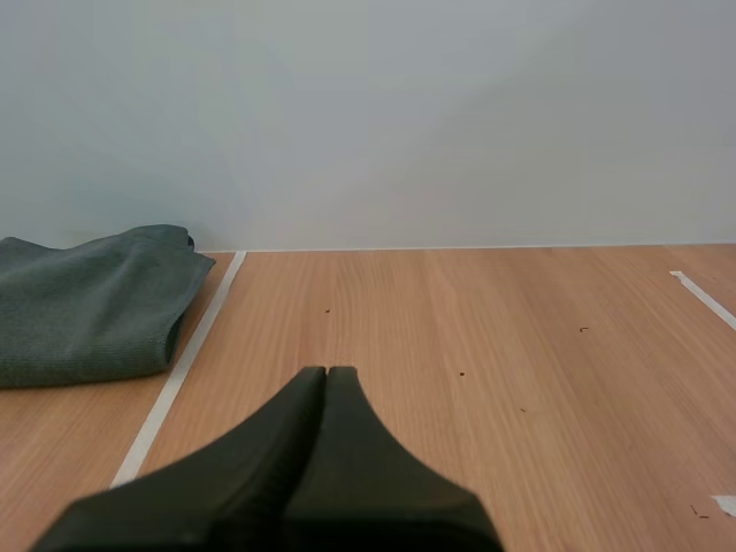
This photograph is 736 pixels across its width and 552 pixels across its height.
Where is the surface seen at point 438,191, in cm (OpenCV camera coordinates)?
(6.5, -8.5, 46.3)

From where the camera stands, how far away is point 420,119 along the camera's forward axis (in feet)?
1.387

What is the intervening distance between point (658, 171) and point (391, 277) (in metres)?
0.294

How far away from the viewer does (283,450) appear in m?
0.075

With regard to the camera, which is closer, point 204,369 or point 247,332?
point 204,369

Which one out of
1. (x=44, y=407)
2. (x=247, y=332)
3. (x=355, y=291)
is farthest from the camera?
(x=355, y=291)

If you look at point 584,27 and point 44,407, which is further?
point 584,27

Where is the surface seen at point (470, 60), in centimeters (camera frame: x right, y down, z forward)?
(8.4, -19.0, 39.5)

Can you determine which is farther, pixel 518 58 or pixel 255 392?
pixel 518 58

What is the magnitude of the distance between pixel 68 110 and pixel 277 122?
0.196 meters

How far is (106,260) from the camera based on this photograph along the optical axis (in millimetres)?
371

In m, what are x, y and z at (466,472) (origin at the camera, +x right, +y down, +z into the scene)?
(0.052, 0.114, 0.255)

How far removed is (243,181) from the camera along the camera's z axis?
17.91 inches

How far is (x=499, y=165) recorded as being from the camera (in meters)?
0.447

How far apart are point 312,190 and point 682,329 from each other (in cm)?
35.8

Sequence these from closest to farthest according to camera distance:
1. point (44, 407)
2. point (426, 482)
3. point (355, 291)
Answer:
point (426, 482)
point (44, 407)
point (355, 291)

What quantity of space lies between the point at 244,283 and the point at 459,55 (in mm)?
290

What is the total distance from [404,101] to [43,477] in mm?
387

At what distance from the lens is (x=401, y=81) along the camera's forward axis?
405 mm

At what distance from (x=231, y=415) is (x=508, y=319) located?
233mm

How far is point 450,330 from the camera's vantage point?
0.369m

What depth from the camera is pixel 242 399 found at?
0.305 metres

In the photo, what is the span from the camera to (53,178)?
452 mm
